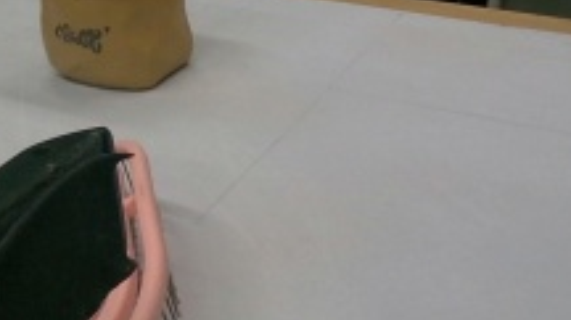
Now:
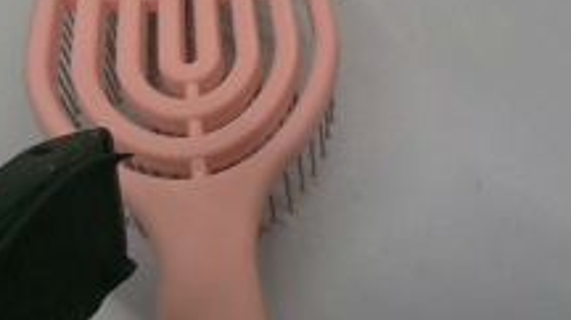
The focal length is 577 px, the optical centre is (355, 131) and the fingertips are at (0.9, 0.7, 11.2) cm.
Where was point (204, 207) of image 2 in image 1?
out of view
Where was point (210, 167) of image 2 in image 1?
out of view
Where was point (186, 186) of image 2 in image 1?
out of view
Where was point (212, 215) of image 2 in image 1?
out of view
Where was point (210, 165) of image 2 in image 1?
out of view
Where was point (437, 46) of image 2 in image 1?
[286, 243]
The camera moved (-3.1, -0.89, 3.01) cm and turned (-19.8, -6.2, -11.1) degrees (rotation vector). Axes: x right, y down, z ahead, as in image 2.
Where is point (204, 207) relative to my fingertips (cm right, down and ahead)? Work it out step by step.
In image 1: out of view, so can't triangulate
Estimated depth ≈ 11.9 cm
Right of the camera = (x − centre x) × depth / focal length = (204 − 355) × 11.9 / 577 = -3.1 cm
Down from the camera = (y − centre y) × depth / focal length = (207 − 131) × 11.9 / 577 = 1.6 cm
Offset = (right, down, depth) − fingertips = (-3.1, 1.6, 11.9) − (0.9, 0.7, 11.2) = (-4.0, 0.9, 0.7) cm
If I closed now, would that point be between the fingertips? maybe
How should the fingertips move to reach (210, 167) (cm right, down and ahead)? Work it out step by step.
In image 1: out of view, so can't triangulate
Estimated depth ≈ 12.7 cm
Right of the camera = (x − centre x) × depth / focal length = (210 − 355) × 12.7 / 577 = -3.2 cm
Down from the camera = (y − centre y) × depth / focal length = (167 − 131) × 12.7 / 577 = 0.8 cm
Offset = (right, down, depth) − fingertips = (-3.2, 0.8, 12.7) − (0.9, 0.7, 11.2) = (-4.1, 0.1, 1.5) cm
If I closed now, would that point be between the fingertips? maybe
